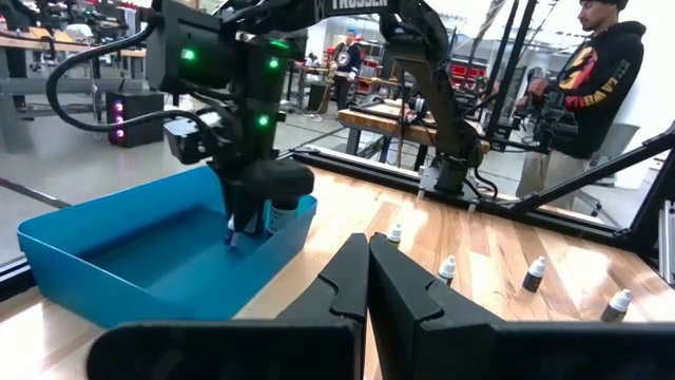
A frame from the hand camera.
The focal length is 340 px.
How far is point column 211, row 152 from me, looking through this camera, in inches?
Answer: 13.1 in.
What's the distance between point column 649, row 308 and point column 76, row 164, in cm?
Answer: 315.2 cm.
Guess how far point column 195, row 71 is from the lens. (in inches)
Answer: 11.9 in.
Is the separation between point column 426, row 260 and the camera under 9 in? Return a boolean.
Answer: False
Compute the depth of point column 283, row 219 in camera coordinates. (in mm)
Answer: 429 mm.
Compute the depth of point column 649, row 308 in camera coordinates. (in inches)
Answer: 18.3 in.
